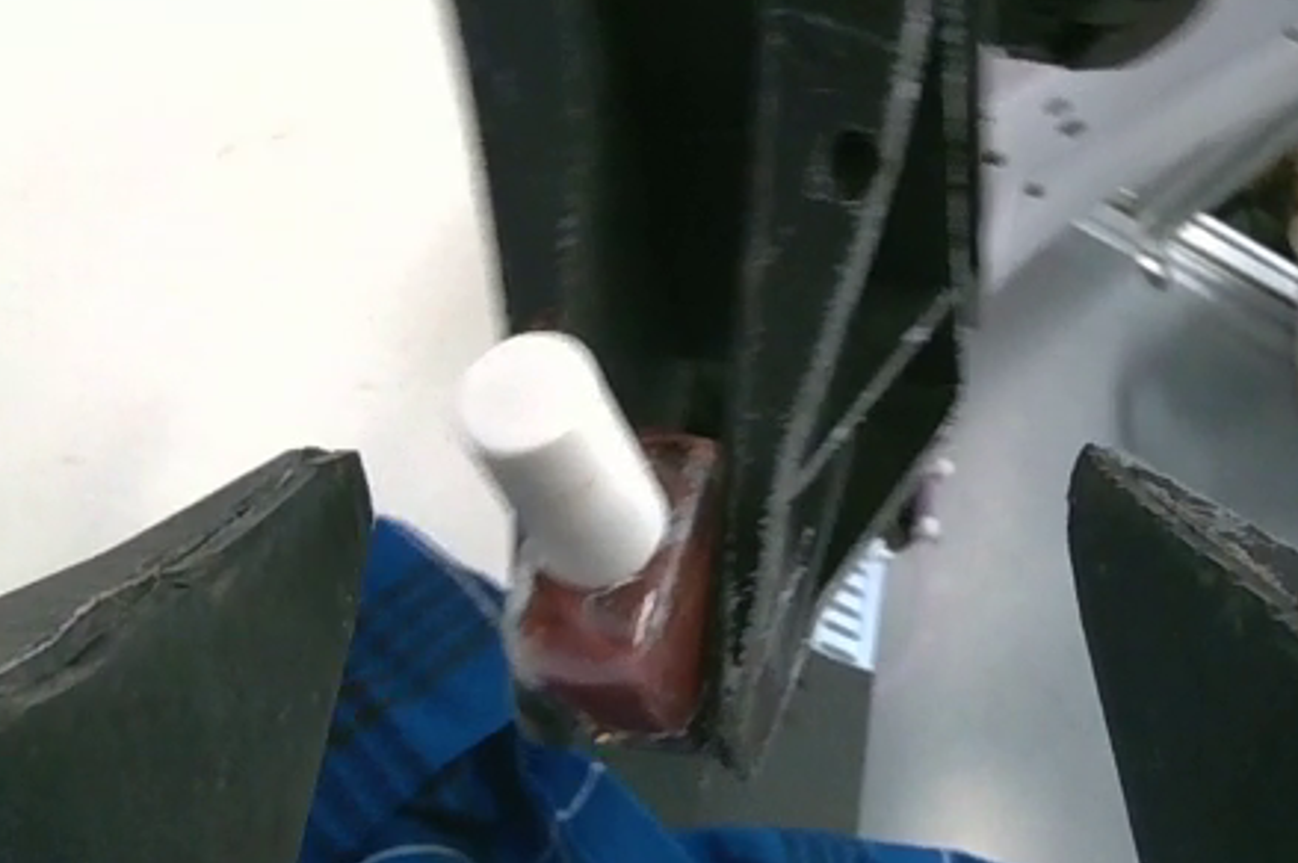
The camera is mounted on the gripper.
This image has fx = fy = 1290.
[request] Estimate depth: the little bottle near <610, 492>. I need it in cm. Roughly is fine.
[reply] 15 centimetres
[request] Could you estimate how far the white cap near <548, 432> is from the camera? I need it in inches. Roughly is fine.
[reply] 5 inches
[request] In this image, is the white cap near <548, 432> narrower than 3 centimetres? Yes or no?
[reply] Yes
